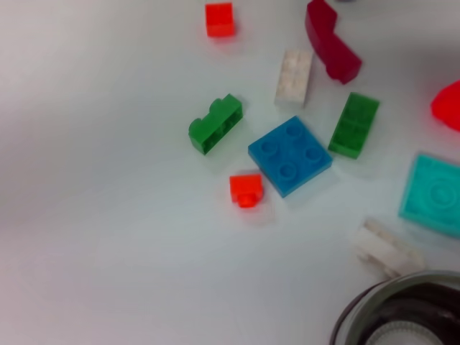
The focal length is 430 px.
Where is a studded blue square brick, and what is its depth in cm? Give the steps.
Location: (291, 155)
Endpoints: (264, 174), (314, 137)
Apparent span = sqrt((314 - 264)^2 + (174 - 137)^2) = 62 px
Actual span: about 3.1 cm
Depth = focal length * actual span / apparent span = 430 * 3.1 / 62 = 21.5 cm
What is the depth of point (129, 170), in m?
0.226
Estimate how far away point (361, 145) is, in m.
0.211
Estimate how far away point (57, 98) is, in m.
0.244
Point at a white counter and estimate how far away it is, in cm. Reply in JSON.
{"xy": [108, 251], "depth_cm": 21.2}
